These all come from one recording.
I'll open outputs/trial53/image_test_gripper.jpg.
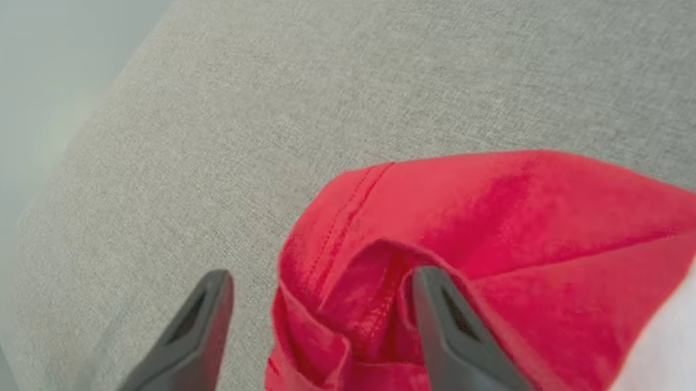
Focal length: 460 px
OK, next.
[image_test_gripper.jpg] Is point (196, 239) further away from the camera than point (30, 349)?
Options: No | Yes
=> No
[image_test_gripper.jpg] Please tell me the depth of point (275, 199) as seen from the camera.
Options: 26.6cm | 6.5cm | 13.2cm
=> 26.6cm
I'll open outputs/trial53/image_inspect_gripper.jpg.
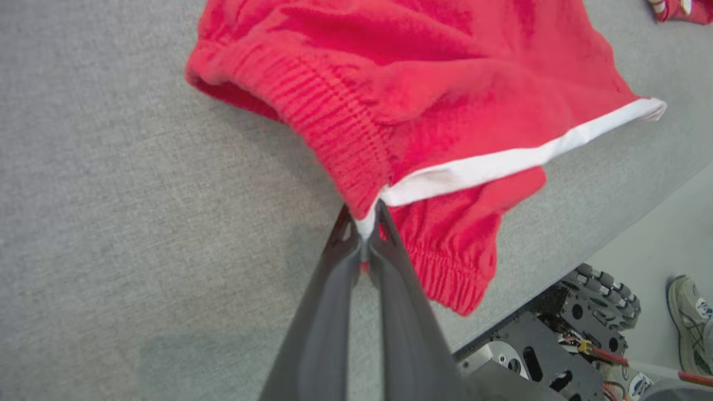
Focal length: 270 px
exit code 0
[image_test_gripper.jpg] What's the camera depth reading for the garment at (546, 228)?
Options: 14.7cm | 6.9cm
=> 14.7cm
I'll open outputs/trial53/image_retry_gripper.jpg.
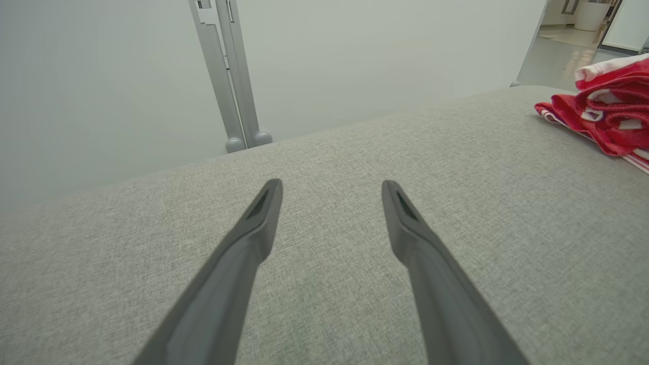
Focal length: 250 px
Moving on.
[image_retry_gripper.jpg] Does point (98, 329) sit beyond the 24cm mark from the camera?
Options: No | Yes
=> No
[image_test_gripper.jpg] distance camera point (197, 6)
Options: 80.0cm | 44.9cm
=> 44.9cm
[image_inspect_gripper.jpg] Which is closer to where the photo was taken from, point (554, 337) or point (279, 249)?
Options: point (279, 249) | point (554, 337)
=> point (279, 249)
